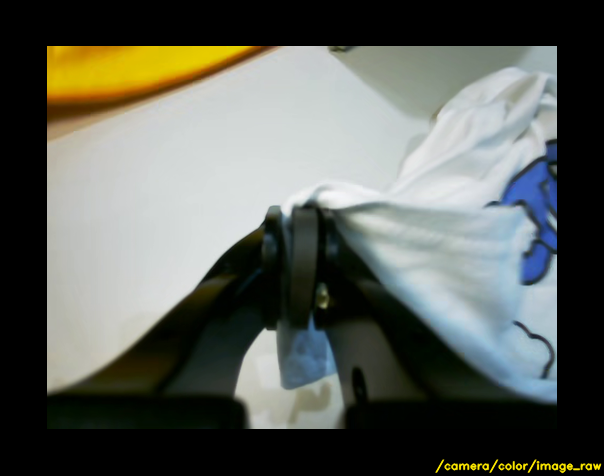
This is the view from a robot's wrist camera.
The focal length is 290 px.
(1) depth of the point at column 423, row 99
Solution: approx. 293 mm
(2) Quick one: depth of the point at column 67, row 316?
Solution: approx. 210 mm
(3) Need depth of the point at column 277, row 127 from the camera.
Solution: approx. 286 mm
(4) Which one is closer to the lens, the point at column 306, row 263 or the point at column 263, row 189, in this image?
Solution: the point at column 306, row 263
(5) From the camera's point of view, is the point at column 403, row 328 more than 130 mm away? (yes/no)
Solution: no
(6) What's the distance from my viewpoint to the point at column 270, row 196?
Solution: approx. 254 mm
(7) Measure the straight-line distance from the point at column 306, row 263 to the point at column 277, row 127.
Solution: approx. 228 mm
